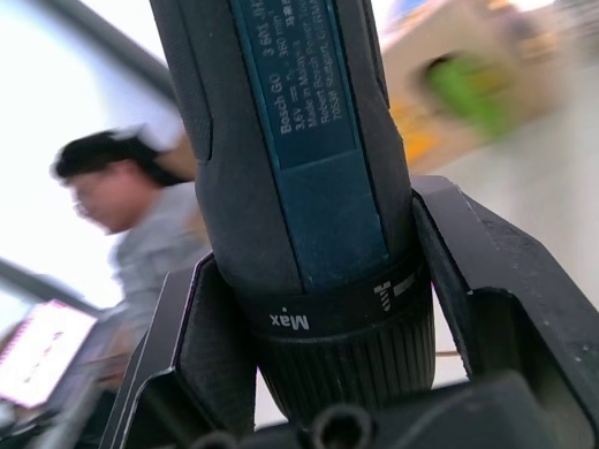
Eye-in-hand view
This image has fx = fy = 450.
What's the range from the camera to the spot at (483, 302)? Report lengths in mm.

Maybe 59 mm.

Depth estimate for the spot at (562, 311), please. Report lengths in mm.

57 mm or so.

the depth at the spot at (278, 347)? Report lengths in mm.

78 mm.

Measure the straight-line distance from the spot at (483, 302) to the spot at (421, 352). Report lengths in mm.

Approximately 28 mm.

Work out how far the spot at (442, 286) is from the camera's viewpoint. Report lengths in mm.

About 68 mm.

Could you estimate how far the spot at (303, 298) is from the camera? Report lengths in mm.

Roughly 71 mm.

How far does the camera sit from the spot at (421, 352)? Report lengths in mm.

I'd say 84 mm.

